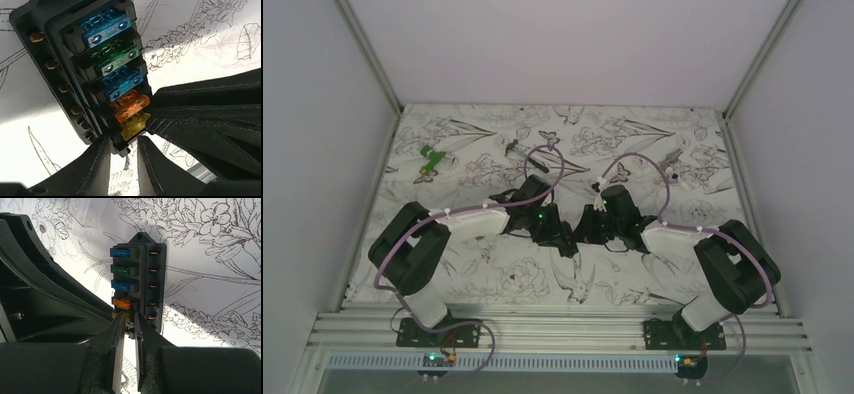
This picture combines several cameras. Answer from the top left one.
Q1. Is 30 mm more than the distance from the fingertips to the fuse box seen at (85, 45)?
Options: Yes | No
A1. No

